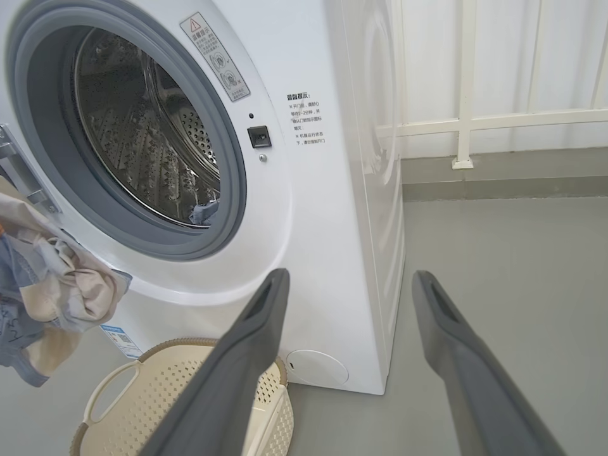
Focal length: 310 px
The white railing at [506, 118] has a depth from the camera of 84.5 cm.
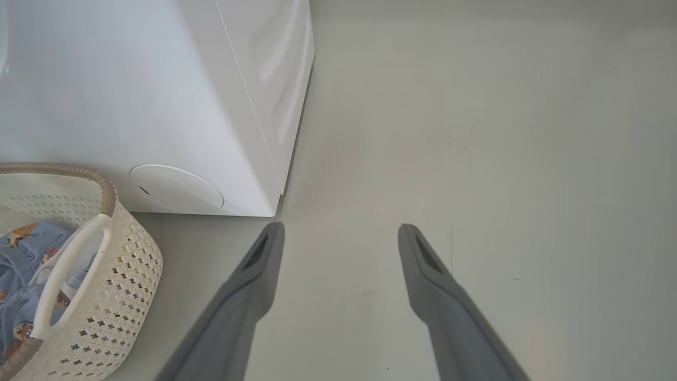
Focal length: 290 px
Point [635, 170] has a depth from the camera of 40.2 cm.
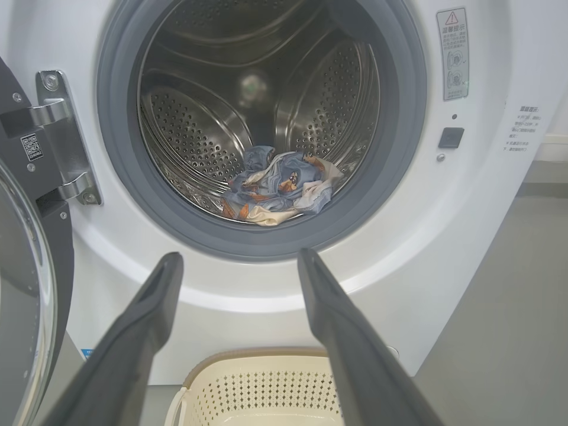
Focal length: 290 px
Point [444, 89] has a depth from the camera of 29.4 cm.
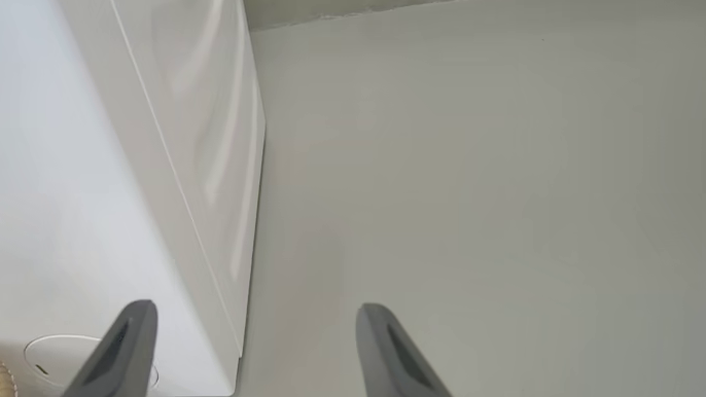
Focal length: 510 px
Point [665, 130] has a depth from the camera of 63.7 cm.
